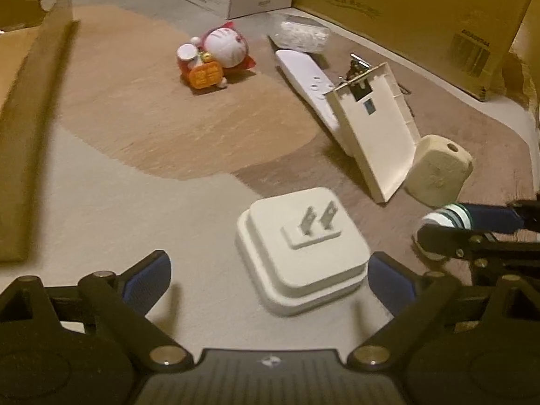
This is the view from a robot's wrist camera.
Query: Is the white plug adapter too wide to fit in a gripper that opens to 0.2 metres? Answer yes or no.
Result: No
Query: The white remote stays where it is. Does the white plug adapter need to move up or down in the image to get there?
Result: up
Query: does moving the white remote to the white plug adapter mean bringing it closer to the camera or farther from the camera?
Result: closer
